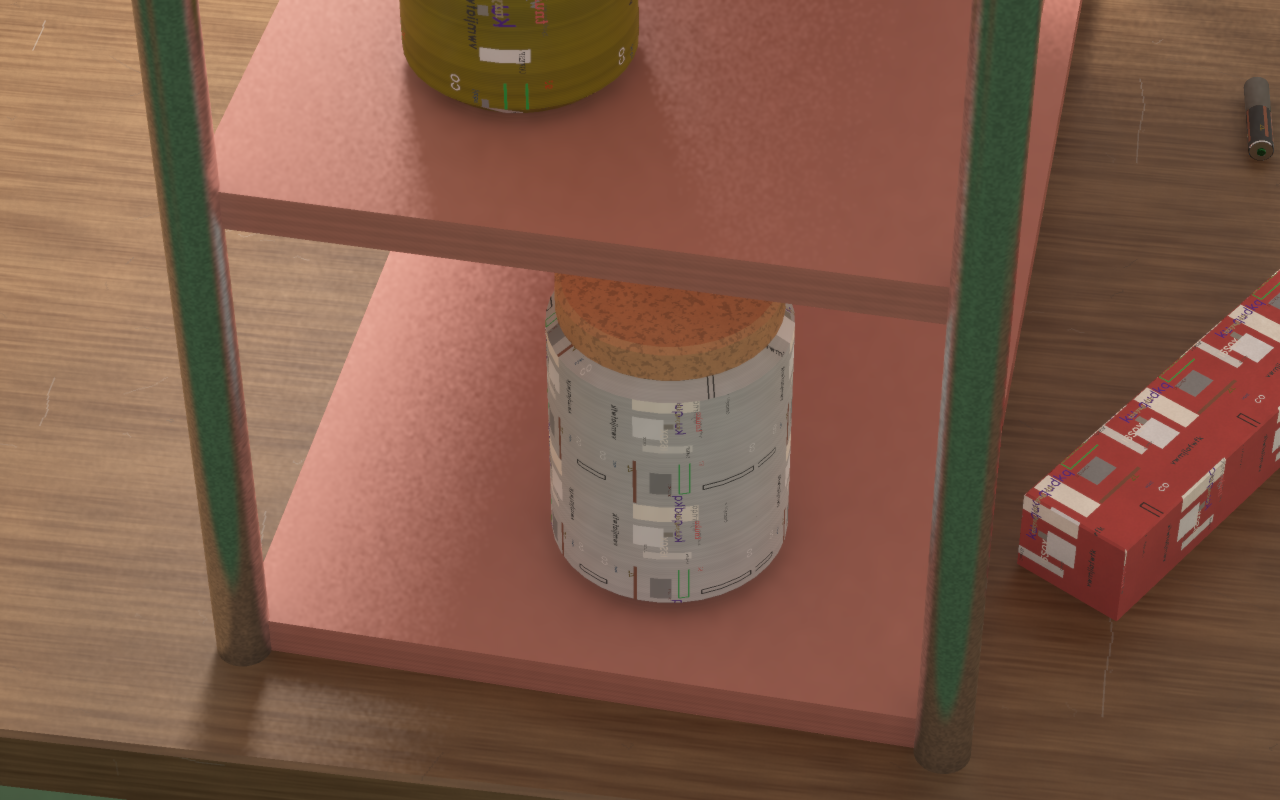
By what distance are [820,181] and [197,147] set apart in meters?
0.192

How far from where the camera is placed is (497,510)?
3.939 feet

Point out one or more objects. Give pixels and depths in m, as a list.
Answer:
- battery (1258, 118): 1.374 m

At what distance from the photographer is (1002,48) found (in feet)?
3.021

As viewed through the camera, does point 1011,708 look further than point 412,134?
Yes

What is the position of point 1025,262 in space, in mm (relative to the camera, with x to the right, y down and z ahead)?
(151, -54, 1301)

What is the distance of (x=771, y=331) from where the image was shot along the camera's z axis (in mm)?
1103

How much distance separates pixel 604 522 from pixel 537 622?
0.153 feet

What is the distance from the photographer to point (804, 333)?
50.03 inches

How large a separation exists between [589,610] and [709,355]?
0.124 metres

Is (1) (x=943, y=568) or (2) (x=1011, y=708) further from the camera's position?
(2) (x=1011, y=708)

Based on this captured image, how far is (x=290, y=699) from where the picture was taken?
1.154 m

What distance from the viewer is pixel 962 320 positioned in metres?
0.992

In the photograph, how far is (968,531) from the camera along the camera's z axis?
1049 millimetres

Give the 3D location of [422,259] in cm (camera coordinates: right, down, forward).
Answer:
(-8.5, -5.5, 130.4)

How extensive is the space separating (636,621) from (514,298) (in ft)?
0.585

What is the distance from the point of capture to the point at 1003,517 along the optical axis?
3.996 feet

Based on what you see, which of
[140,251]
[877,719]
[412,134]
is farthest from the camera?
[140,251]
